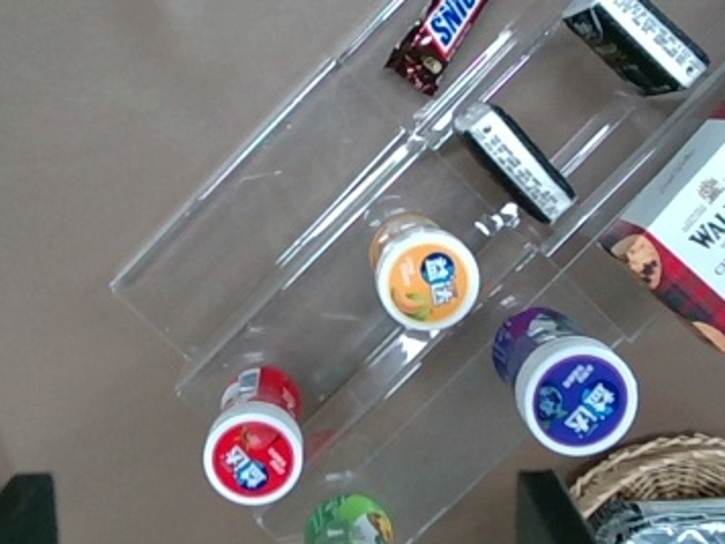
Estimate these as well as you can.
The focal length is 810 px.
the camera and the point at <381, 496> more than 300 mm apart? Yes
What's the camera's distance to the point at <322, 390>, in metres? 0.586 m
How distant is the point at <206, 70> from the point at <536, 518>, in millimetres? 471 mm
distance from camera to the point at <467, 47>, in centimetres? 54.6 cm
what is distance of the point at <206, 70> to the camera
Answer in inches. 21.4 in
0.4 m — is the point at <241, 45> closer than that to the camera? No
